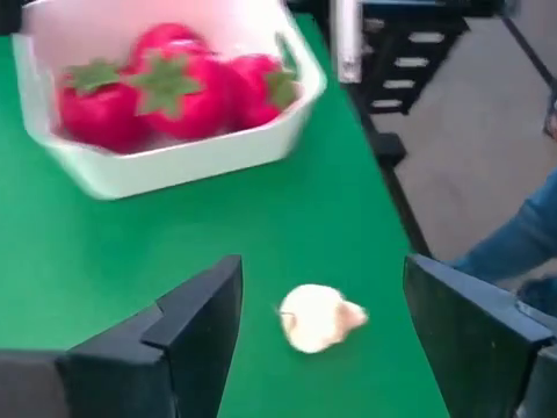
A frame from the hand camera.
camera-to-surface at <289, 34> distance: 0.313 m
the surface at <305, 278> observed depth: 0.293 m
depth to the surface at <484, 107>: 1.603 m
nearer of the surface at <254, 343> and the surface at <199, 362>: the surface at <199, 362>
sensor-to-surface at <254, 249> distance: 0.298 m
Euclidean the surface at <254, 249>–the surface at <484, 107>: 1.663 m
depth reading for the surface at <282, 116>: 0.292 m
